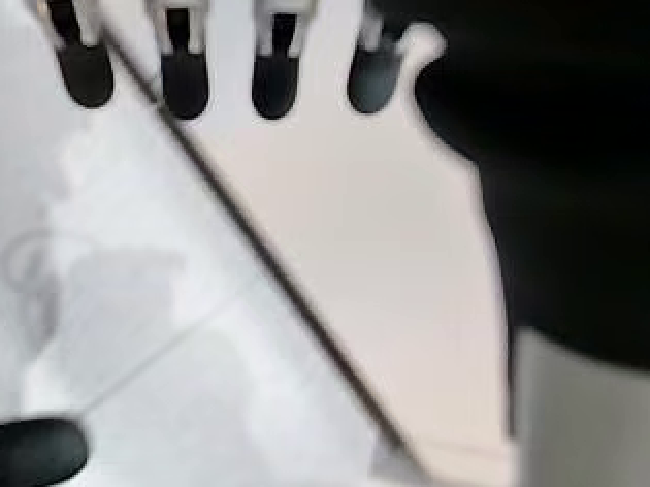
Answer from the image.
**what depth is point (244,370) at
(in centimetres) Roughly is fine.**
75 centimetres

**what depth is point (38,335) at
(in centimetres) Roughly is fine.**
65 centimetres

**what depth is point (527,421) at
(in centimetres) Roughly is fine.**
11 centimetres

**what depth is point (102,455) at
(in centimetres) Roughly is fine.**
66 centimetres

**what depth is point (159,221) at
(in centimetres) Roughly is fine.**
74 centimetres

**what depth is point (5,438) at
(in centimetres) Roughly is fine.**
47 centimetres

